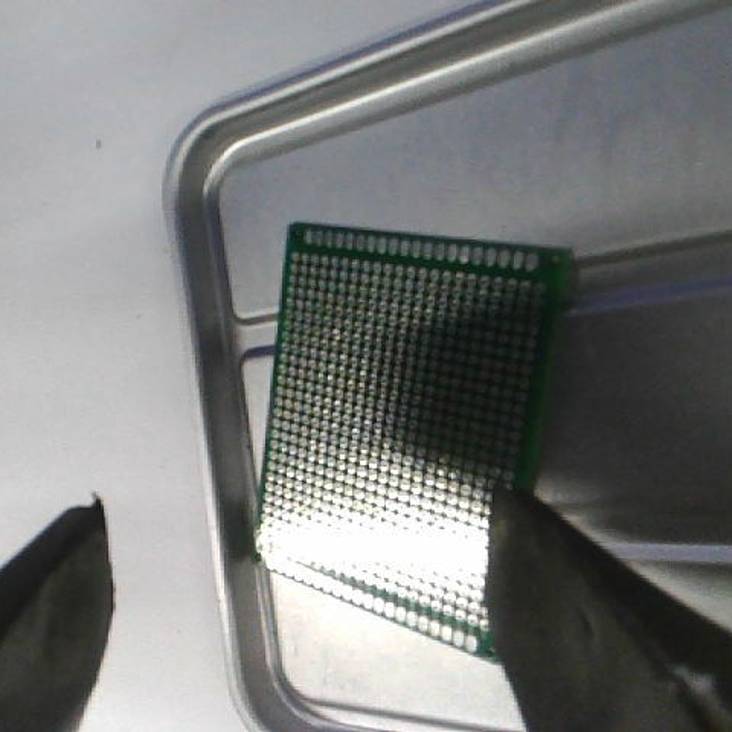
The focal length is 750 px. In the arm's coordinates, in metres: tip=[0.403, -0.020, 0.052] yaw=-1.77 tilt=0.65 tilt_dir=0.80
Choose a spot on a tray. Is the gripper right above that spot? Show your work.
Tray: pixel (593, 128)
Going straight down, the gripper lands at: (416, 498)
Error right in the image ≈ 0.034 m
Error up in the image ≈ 0.068 m
Image right, in the arm's axes = (cos(yaw), sin(yaw)) = (cos(-1.77), sin(-1.77)) = (-0.198, -0.980)
Image up, in the arm's axes = (-sin(yaw), cos(yaw)) = (0.980, -0.198)
Move = error right · image right + error up · image up = 0.034 · (-0.198, -0.980) + 0.068 · (0.980, -0.198) = (0.060, -0.047) m
New position = tip + move = (0.403, -0.020) + (0.060, -0.047) = (0.463, -0.067) m
Length of the move = √(0.060² + (-0.047)²) = 0.076 m
Lined up (within 0.02 m)? 0.076 ≥ 0.02, so no
